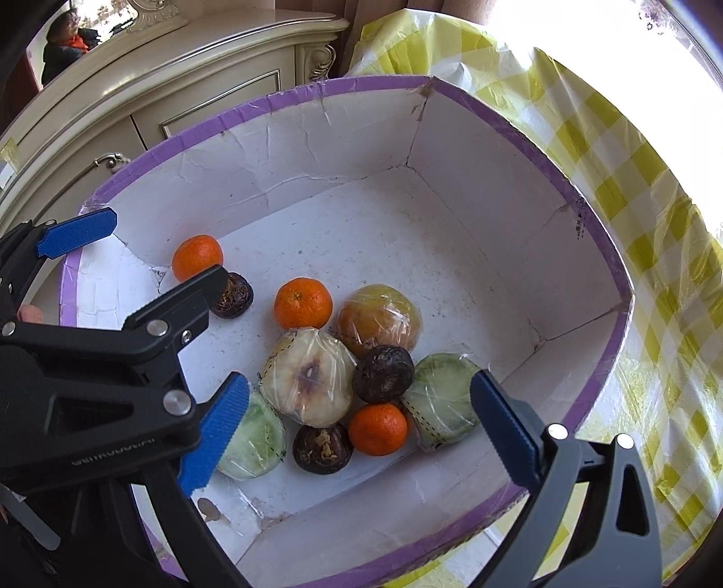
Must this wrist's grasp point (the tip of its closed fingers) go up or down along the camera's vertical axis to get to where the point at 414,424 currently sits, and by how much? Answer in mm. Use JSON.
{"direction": "down", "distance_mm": 45}

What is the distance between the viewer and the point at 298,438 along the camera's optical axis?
16.7cm

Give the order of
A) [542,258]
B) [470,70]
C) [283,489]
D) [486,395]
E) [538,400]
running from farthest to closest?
1. [470,70]
2. [542,258]
3. [283,489]
4. [538,400]
5. [486,395]

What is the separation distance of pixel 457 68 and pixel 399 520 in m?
0.387

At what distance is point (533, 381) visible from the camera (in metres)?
0.168

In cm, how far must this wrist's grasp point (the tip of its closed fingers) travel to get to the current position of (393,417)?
5.3

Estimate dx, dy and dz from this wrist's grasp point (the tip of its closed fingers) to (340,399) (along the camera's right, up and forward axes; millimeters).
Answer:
(-14, -26, 35)

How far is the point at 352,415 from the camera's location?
0.184 metres

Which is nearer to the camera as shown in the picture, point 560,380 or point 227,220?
point 560,380

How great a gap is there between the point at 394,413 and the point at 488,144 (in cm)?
21.9

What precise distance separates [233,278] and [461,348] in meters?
0.191

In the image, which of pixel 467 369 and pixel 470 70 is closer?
pixel 467 369

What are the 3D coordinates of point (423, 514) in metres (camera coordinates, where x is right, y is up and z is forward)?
(0.029, -0.100, 0.099)

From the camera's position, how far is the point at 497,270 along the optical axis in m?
0.245

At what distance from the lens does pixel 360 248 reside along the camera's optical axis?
0.242 metres

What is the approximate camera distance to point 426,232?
25.5 centimetres

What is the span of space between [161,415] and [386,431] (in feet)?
0.446

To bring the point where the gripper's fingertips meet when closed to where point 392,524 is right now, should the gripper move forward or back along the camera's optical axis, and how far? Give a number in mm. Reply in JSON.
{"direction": "back", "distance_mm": 28}

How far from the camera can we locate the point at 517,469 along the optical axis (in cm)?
6.4

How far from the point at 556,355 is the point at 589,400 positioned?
0.289ft

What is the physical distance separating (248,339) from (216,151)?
14.5 cm

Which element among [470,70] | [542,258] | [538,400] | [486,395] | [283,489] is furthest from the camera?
[470,70]

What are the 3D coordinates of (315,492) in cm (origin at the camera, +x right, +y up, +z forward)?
(-3.3, -14.2, 16.7)

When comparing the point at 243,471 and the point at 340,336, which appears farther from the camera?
the point at 340,336

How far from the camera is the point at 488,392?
8.8cm

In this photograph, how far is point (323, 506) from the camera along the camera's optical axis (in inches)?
6.11

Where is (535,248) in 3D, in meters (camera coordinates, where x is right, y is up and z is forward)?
(0.147, 0.041, 0.198)
